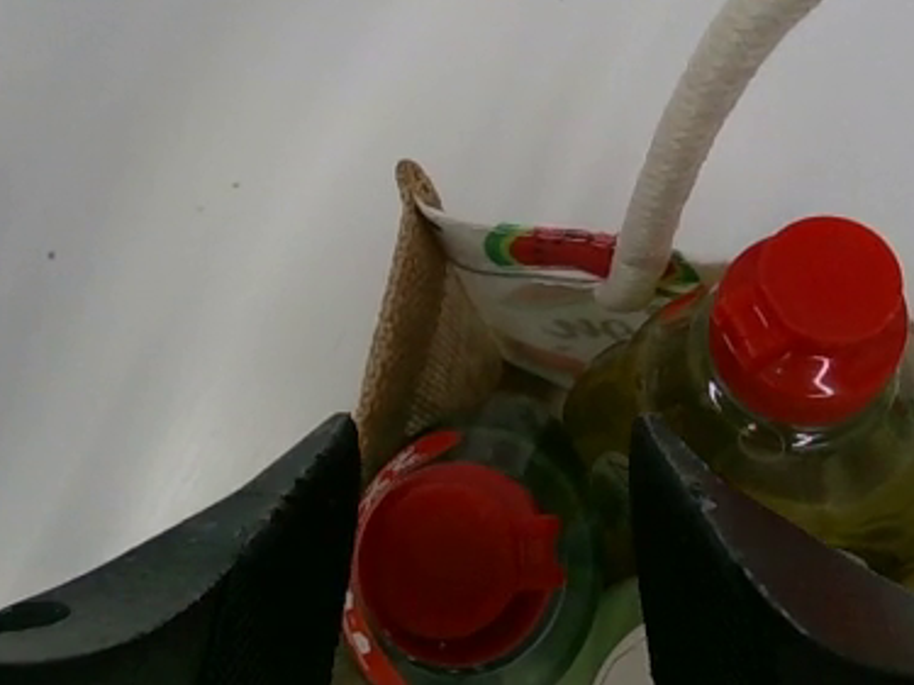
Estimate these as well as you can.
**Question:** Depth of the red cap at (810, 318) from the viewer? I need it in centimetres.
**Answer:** 13.6 centimetres

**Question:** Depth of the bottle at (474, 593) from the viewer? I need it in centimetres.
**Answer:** 13.1 centimetres

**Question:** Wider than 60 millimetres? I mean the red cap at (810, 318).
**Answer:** No

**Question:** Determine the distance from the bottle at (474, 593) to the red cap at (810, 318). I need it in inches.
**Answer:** 2.4 inches

